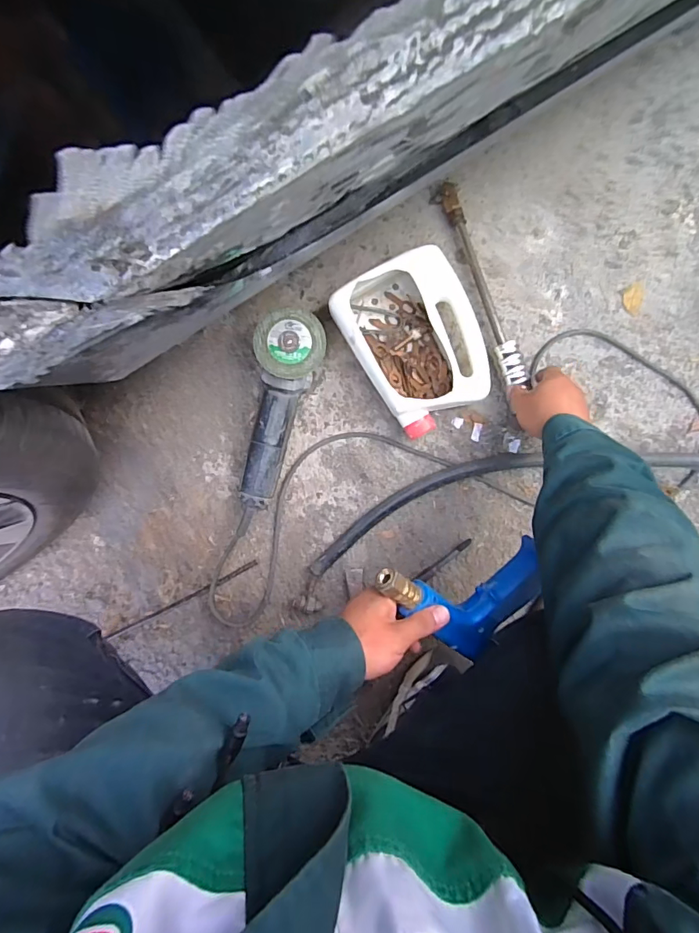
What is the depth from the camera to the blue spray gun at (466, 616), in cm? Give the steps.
Edges: (376, 589), (536, 551)
Real span parallel to the image plane ~ 17.9 cm
Span in the image = sqrt((536 - 376)**2 + (589 - 551)**2) = 164 px
Focal length ~ 460 px
Distance from the camera = focal length * real span / span in the image = 460 * 17.9 / 164 = 50.2 cm
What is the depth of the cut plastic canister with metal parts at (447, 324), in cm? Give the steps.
Edges: (381, 263), (464, 406)
Real span parallel to the image plane ~ 23.6 cm
Span in the image = sqrt((464 - 381)**2 + (406 - 263)**2) = 165 px
Distance from the camera = focal length * real span / span in the image = 460 * 23.6 / 165 = 65.8 cm
